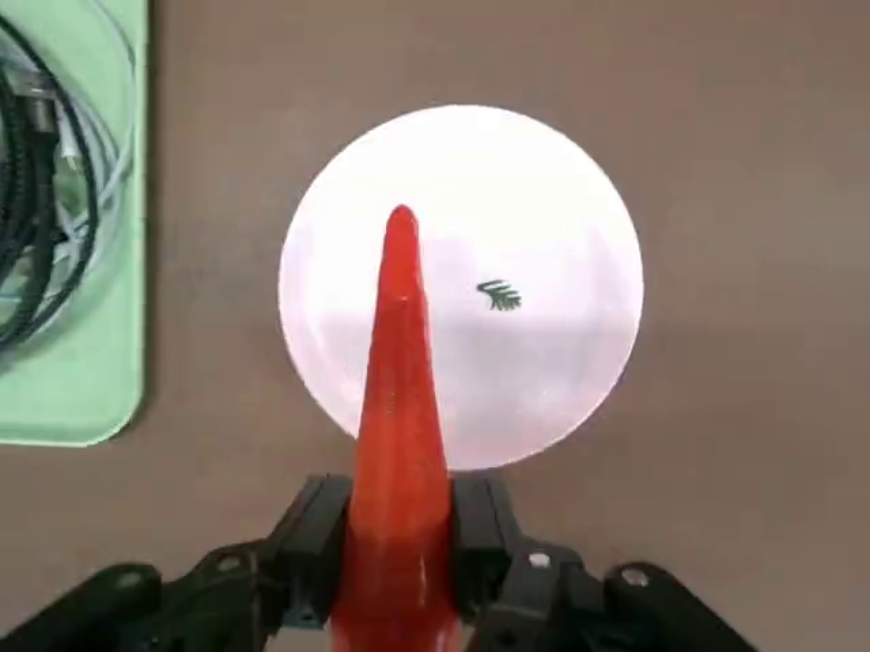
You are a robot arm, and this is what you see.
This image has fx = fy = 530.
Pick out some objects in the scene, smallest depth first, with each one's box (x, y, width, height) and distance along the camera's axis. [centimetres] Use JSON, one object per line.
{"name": "black cable", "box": [0, 16, 99, 339], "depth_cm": 24.2}
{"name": "white cable", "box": [0, 0, 137, 303], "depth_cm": 26.0}
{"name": "white round plate", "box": [279, 106, 364, 364], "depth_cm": 27.5}
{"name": "green plastic tray", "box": [0, 0, 148, 447], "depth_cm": 27.6}

